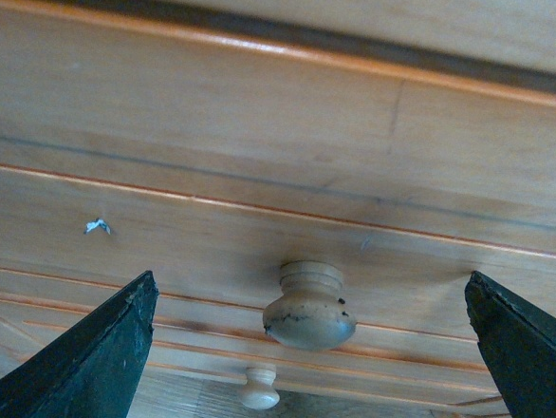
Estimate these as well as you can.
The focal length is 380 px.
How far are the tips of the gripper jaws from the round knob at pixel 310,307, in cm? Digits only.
1.0
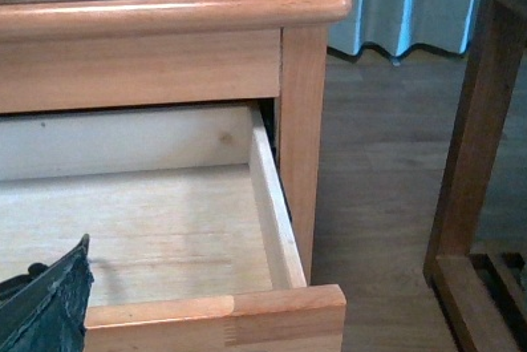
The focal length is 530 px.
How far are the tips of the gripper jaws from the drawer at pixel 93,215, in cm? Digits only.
40.5
